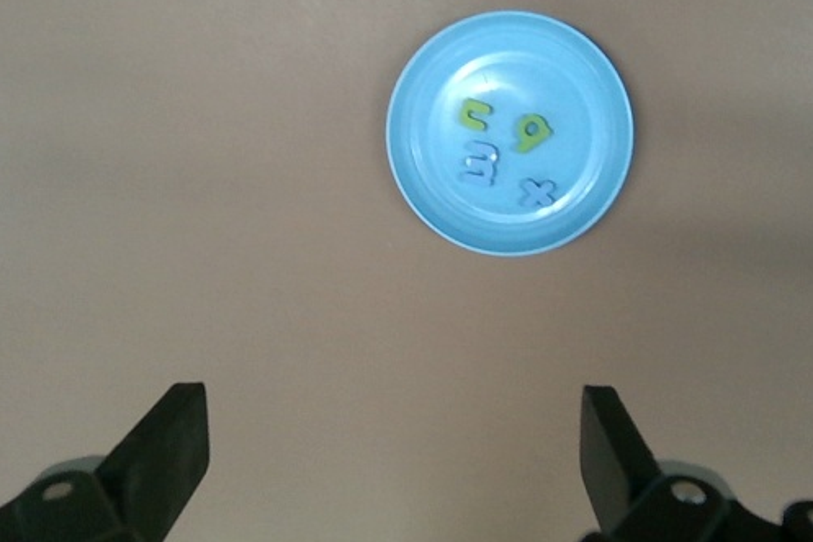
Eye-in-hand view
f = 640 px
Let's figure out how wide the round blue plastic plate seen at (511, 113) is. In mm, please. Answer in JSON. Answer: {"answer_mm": 199}
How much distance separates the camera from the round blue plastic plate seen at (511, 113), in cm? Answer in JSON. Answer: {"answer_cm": 53.3}
